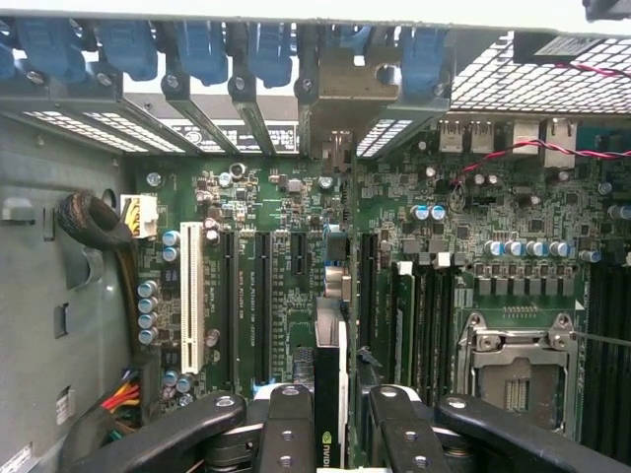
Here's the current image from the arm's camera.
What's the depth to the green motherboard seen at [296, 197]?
I'd say 22.8 cm.
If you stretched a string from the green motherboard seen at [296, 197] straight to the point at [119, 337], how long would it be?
Just about 13.0 cm.
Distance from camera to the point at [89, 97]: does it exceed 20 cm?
no
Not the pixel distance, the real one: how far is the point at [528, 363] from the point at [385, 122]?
Estimated: 18.6 cm.
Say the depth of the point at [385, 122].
Depth: 14.0 cm.
